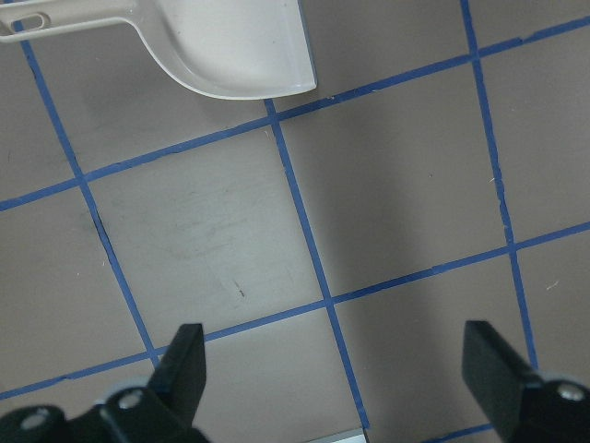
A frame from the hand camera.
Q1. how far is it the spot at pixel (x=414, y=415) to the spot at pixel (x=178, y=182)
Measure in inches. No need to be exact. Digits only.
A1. 17

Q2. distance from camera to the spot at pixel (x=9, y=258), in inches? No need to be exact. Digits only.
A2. 21

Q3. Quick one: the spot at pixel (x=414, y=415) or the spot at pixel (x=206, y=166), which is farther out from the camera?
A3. spot at pixel (x=414, y=415)

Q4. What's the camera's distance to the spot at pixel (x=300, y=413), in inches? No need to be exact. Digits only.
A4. 23

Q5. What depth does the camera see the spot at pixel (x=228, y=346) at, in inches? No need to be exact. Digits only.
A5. 22

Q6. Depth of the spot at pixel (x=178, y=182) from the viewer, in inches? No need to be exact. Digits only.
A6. 20

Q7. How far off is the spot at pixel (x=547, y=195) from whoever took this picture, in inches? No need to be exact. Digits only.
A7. 21

